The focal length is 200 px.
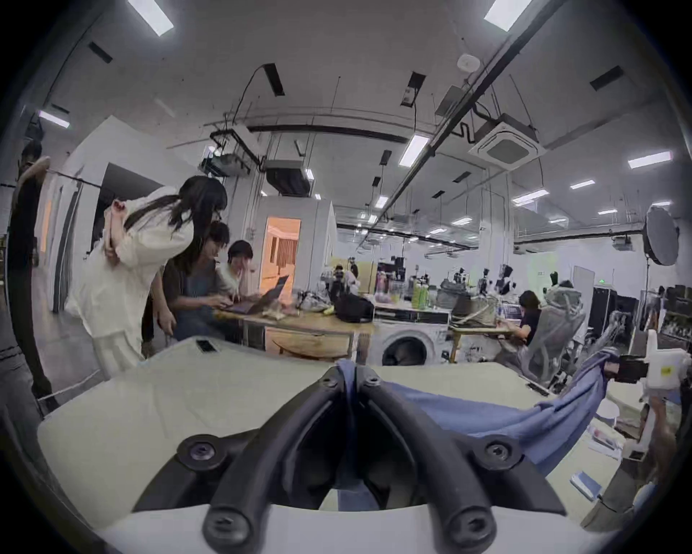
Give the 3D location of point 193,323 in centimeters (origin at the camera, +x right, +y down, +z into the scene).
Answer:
(-98.4, 29.6, 106.5)

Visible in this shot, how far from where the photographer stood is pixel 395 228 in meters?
8.55

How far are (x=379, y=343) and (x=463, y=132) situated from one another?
3.79m

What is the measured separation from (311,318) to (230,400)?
75.3 cm

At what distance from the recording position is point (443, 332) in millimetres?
1386

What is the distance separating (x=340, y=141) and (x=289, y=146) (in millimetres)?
1812

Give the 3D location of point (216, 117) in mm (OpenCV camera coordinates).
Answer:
(-3264, -4042, 3435)

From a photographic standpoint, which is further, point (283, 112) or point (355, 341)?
point (283, 112)

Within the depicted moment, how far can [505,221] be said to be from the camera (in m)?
5.37

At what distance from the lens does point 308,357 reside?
134.9 cm

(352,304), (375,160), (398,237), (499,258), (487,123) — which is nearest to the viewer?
(352,304)

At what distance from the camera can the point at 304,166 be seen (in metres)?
4.79

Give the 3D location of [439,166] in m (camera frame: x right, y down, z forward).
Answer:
(3.371, -4.052, 6.272)

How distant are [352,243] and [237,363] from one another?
25.397ft

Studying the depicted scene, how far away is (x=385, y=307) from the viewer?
1375 mm

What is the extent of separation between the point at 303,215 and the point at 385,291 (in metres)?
5.12

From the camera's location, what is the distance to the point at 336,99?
12.409 ft

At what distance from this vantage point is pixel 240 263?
151.6cm

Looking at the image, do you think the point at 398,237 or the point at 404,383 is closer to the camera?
the point at 404,383

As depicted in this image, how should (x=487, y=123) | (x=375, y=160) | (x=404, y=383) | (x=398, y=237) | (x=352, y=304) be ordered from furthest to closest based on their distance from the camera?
(x=398, y=237)
(x=375, y=160)
(x=487, y=123)
(x=352, y=304)
(x=404, y=383)

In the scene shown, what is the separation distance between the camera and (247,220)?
5.47 m

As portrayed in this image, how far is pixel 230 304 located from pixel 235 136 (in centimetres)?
405.1

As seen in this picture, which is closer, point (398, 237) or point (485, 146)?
point (485, 146)
